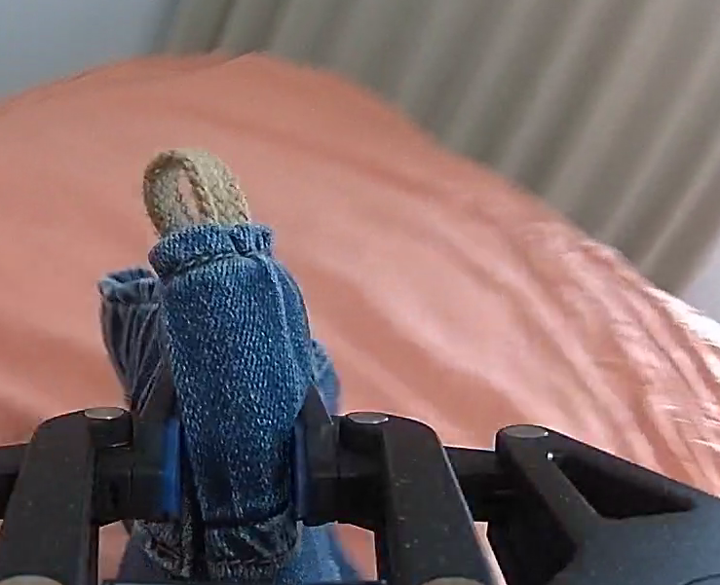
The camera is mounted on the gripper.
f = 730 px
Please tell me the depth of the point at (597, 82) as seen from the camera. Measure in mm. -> 1498
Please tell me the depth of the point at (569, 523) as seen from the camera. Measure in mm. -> 79
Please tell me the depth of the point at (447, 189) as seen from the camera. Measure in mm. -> 917
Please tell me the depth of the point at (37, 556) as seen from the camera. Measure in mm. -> 67
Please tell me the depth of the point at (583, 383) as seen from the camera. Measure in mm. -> 691
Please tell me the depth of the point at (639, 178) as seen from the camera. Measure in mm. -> 1531
